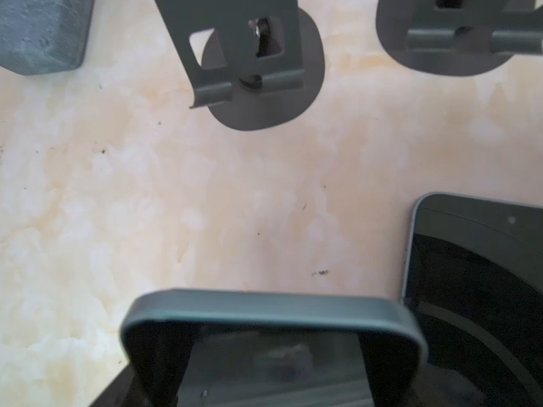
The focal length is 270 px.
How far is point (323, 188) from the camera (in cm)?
16.0
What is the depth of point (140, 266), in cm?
17.7
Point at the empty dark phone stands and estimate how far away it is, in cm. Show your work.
Position in the image: (237, 8)
Edge pixels: (177, 52), (301, 9)
Size in pixels = √((301 - 177)² + (52 - 9)²) = 131 px
Physical size ≈ 5.7 cm
Distance from the camera = focal length × physical size / size in pixels = 270 × 5.7 / 131 = 11.7 cm
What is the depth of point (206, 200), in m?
0.174
